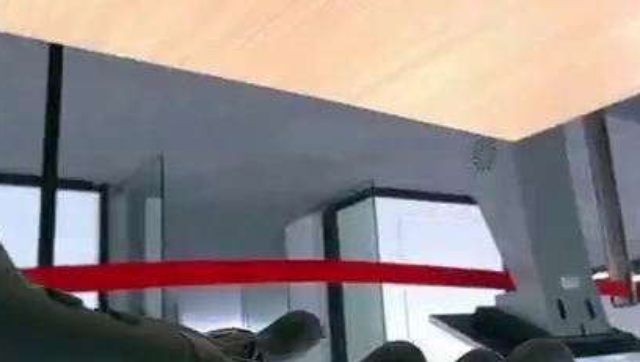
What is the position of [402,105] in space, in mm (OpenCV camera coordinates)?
(88, -78, 704)

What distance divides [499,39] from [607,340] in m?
1.215

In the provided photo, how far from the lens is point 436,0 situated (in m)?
0.501

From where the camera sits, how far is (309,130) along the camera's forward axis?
276.6cm

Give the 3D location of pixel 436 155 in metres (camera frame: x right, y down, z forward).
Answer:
(0.566, -0.120, 3.206)

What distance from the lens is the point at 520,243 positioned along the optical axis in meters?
1.568

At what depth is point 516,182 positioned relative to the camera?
62.48 inches

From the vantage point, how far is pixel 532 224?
1559 mm

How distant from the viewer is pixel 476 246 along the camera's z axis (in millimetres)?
3842

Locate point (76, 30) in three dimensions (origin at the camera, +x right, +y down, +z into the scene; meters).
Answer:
(-0.174, -0.109, 0.519)

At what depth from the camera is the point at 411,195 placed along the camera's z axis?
12.462ft

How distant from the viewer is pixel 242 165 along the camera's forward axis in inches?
123.90

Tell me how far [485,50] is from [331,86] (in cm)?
14.9

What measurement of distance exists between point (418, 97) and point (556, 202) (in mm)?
1049

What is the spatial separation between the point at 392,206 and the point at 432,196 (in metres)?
0.265

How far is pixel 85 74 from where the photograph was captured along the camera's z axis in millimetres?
2191

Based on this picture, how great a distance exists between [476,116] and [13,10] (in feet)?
1.524
